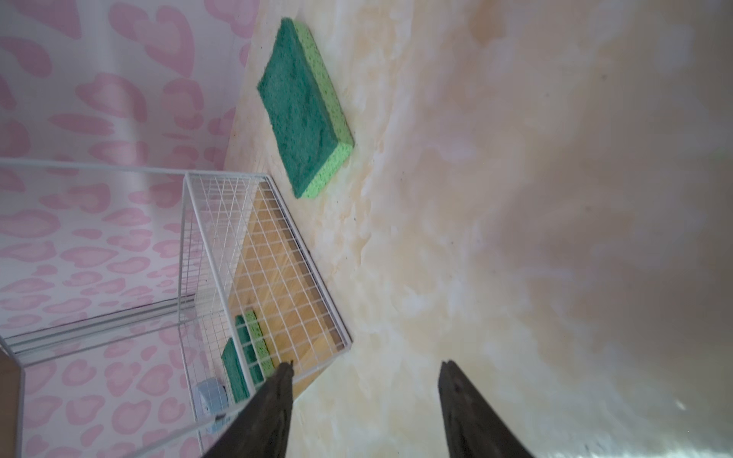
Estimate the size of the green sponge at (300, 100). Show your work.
True size ≈ 12.3 cm
Edge pixels: (277, 35), (328, 180)
Size in pixels = √((328 - 277)² + (180 - 35)²) = 154 px
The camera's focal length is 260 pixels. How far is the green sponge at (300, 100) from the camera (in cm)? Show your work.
Depth = focal length · true size / size in pixels = 260 · 12.3 / 154 = 20.8 cm
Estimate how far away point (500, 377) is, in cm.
13.0
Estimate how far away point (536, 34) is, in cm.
10.5
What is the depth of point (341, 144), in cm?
18.2
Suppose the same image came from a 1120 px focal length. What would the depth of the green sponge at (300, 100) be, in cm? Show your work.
Depth = focal length · true size / size in pixels = 1120 · 12.3 / 154 = 89.5 cm
